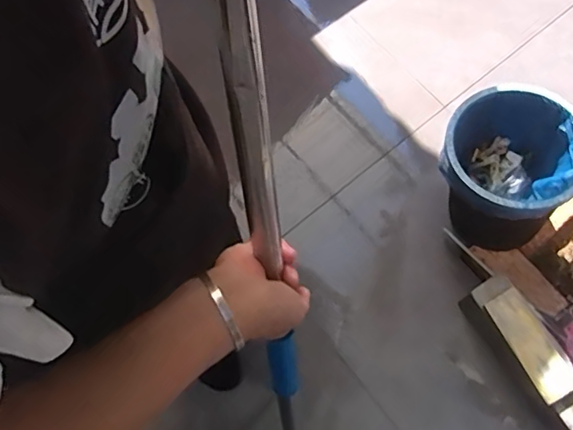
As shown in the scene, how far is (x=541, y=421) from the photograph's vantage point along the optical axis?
3.604ft

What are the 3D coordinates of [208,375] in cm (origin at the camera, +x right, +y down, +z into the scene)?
(-16.3, 34.2, 121.9)

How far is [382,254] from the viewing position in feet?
4.223

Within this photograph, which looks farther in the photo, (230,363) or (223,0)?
(230,363)

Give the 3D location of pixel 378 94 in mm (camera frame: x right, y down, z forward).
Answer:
(249, -327, 1383)

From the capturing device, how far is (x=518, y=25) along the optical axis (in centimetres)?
137.3

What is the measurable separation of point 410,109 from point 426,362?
0.626 meters

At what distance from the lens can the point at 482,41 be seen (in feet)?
4.586

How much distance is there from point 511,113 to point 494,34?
0.421 m

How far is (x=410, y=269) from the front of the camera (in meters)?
1.261

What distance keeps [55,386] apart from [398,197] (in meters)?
1.036

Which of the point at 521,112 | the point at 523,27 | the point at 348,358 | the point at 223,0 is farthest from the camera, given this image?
the point at 523,27

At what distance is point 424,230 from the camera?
127.7cm

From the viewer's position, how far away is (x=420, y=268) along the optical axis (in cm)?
125.3

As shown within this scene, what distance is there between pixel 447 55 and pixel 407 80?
0.152 m

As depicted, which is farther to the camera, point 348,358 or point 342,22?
point 342,22

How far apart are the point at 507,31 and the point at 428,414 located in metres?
1.011

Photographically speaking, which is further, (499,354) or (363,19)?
(363,19)

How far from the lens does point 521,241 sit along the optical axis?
1.223 m

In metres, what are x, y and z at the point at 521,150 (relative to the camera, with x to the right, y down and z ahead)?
(0.537, -0.147, 1.147)

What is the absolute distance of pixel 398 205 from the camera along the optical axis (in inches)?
50.81

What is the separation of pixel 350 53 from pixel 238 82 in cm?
116.7

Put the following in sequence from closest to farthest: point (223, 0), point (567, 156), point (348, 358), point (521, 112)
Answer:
point (223, 0) < point (567, 156) < point (521, 112) < point (348, 358)
